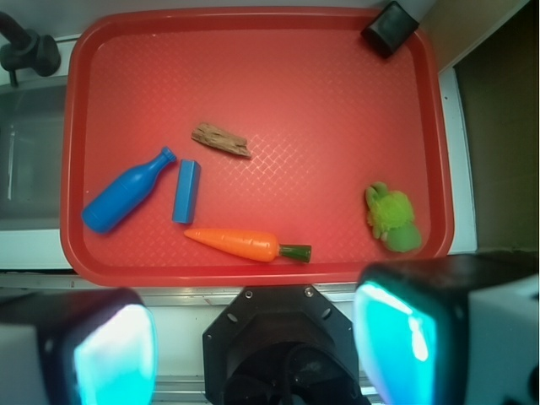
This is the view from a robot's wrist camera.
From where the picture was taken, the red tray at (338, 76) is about 31.7cm away.
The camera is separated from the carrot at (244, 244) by 27.6cm.
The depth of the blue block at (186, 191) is 27.4cm.
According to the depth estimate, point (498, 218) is 28.8cm from the camera.
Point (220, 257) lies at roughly 29.5cm from the camera.
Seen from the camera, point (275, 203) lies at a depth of 30.2cm.
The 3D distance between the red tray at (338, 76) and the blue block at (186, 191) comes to 21.8cm.
